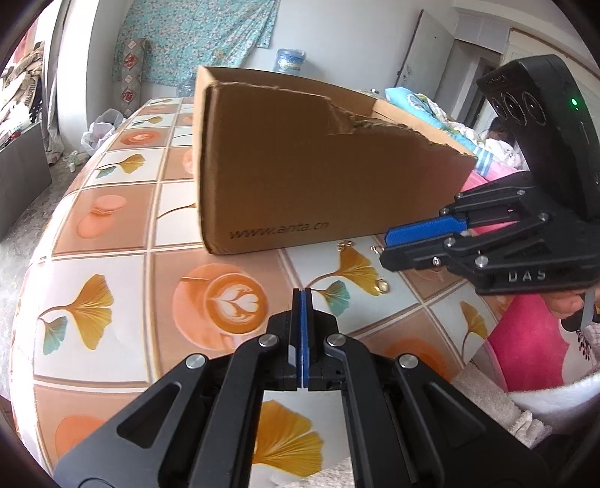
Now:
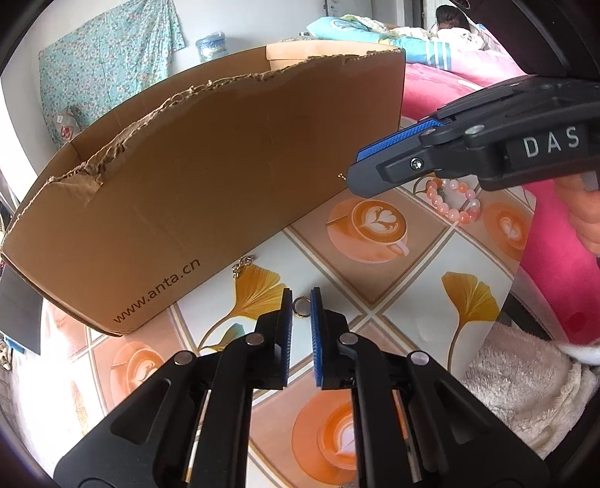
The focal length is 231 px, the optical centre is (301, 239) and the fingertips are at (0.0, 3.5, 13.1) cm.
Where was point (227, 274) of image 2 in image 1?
[330, 246]
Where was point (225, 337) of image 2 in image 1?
[330, 287]
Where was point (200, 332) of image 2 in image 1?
[308, 276]
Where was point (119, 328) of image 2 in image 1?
[222, 244]
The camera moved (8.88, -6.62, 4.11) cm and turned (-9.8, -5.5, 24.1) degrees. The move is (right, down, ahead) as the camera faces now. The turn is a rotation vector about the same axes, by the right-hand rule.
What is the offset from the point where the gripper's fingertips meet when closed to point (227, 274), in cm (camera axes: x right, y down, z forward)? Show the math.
In image 1: (330, 246)
Lens distortion: small
With the camera's turn undone = (330, 246) rotated by (9.8, 5.5, -24.1) degrees = (345, 190)
Disparity in x = 345 - 227 = 118 px
Pixels from centre = 345 - 301 = 44 px
Depth = (focal length * move right - pixels from centre * move ahead) / disparity = (231 * 8.88 - 44 * 4.11) / 118 = (2051.28 - 180.84) / 118 = 1870.44 / 118 = 15.9 cm
Right of the camera: about -5.3 cm
Down from the camera: about 2.5 cm
From the fingertips = (right, down, depth) - fingertips = (-5.3, 2.5, 15.9) - (0.0, 3.5, 13.1) = (-5.3, -1.0, 2.8) cm
Between the fingers? no
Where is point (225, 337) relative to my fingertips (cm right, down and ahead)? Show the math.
In image 1: (330, 287)
Lens distortion: large, but it mostly cancels out here
With the camera's turn undone = (330, 287) rotated by (9.8, 5.5, -24.1) degrees = (361, 228)
Disparity in x = 361 - 225 = 136 px
Pixels from centre = 361 - 301 = 60 px
Depth = (focal length * move right - pixels from centre * move ahead) / disparity = (231 * 8.88 - 60 * 4.11) / 136 = (2051.28 - 246.6) / 136 = 1804.68 / 136 = 13.3 cm
Right of the camera: about -4.9 cm
Down from the camera: about 6.2 cm
From the fingertips = (right, down, depth) - fingertips = (-4.9, 6.2, 13.3) - (0.0, 3.5, 13.1) = (-4.9, 2.7, 0.2) cm
Between the fingers? no
